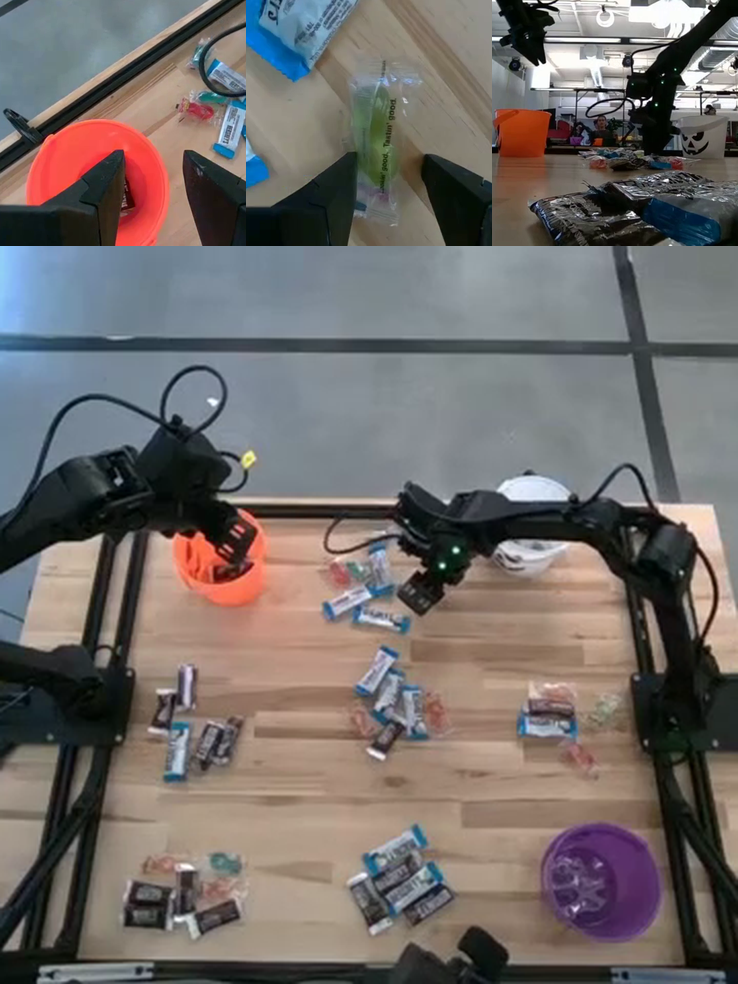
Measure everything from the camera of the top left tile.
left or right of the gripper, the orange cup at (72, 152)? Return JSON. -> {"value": "left"}
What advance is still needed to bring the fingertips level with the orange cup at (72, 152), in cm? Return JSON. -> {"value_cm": 14.3}
